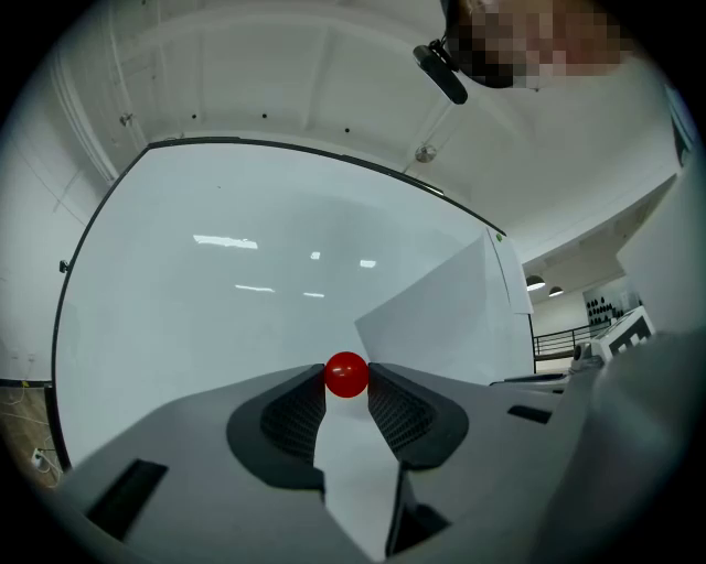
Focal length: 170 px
What's the spatial distance between the red magnet at pixel x=346, y=375 and pixel x=221, y=162 (cm)?
=> 38.5 centimetres.
how much behind pixel x=225, y=154 is pixel x=452, y=143
Use cm.
=> 138.4 centimetres.
what is distance of the red magnet at pixel x=346, y=375 to the camera
Use cm.
=> 10.3 centimetres.
Pixel x=221, y=162 — depth (cm)?
=> 21.8 centimetres.
